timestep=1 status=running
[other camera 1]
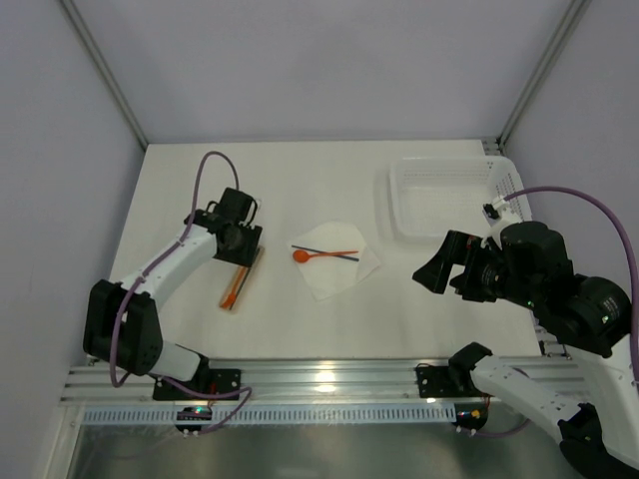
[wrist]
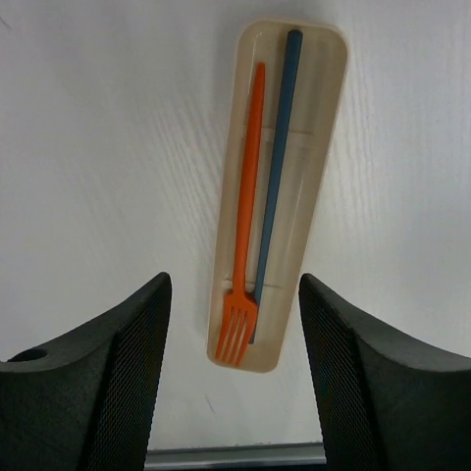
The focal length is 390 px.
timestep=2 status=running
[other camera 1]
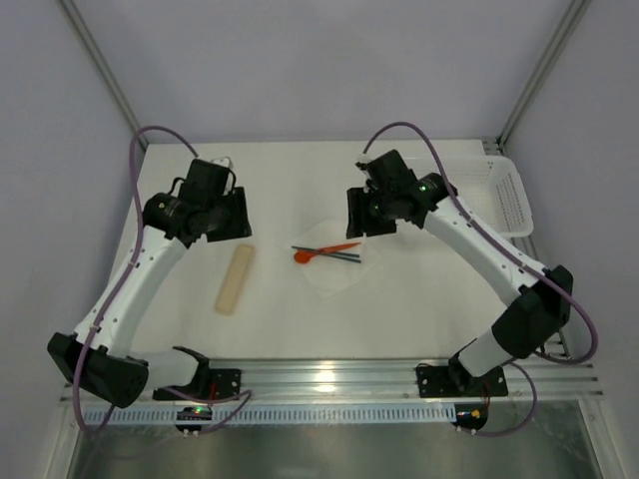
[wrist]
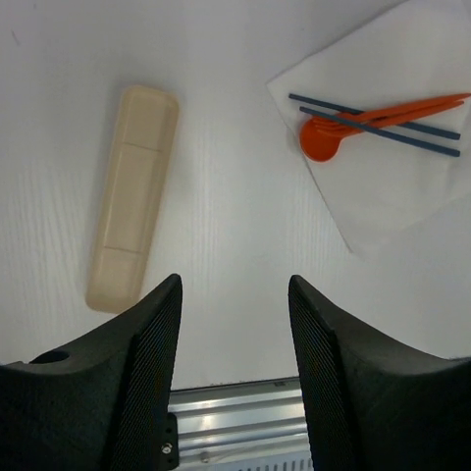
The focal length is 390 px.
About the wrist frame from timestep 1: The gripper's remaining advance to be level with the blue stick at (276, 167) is 8 cm.
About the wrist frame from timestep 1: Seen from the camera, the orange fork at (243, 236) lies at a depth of 22 cm.
